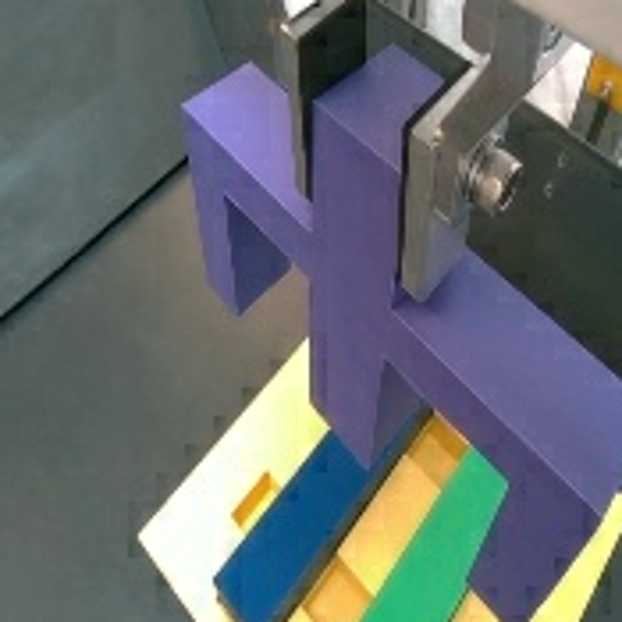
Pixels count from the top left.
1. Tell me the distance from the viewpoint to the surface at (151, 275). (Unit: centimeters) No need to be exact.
52 cm.
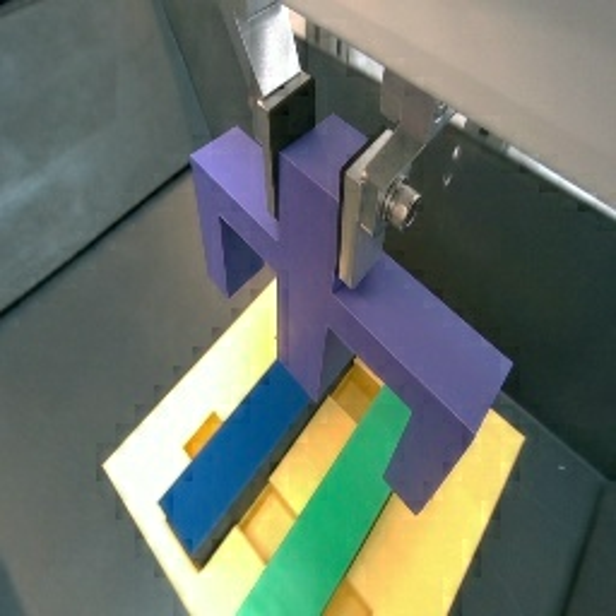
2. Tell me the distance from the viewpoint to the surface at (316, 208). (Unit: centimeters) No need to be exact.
13 cm.
